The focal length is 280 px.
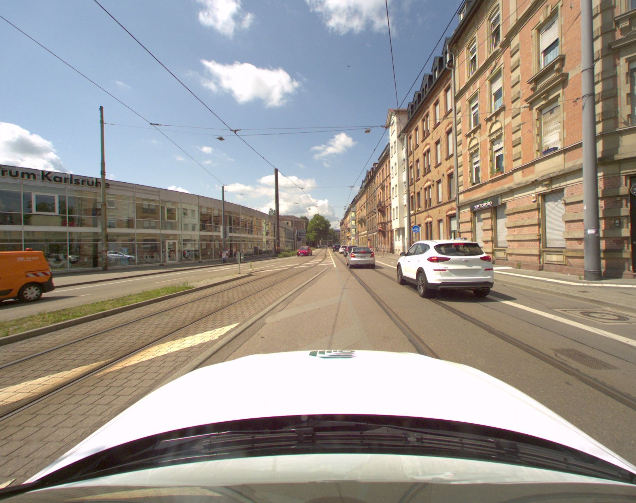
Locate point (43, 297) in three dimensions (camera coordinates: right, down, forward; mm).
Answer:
(-9803, 1623, 10464)

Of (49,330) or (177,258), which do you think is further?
(177,258)

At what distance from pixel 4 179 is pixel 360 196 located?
6618 centimetres

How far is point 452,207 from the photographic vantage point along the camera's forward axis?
68.0 feet

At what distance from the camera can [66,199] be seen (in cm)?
2103

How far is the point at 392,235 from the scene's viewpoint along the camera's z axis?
130ft

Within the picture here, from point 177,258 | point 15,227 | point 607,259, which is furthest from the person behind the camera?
point 177,258

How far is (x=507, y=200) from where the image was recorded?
46.9 feet

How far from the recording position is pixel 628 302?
6205mm

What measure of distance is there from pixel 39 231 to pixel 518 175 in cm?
2980

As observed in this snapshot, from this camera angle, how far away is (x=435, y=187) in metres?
23.7

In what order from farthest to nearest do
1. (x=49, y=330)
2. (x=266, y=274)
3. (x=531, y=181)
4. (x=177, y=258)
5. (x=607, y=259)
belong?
(x=177, y=258)
(x=266, y=274)
(x=531, y=181)
(x=607, y=259)
(x=49, y=330)

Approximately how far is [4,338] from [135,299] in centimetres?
357

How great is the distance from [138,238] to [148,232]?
136 centimetres

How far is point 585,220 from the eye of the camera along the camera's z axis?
8.85 m

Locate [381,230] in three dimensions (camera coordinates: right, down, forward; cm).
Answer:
(1032, -342, 4431)

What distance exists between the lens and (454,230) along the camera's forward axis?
2117 centimetres

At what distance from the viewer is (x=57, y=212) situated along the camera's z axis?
2065 centimetres

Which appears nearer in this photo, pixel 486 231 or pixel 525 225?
pixel 525 225

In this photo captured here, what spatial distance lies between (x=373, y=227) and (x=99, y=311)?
5280 cm

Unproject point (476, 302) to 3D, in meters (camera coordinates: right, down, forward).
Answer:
(4.12, 1.30, 7.12)

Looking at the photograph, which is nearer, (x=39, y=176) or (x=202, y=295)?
(x=202, y=295)

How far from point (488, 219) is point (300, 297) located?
44.1 ft
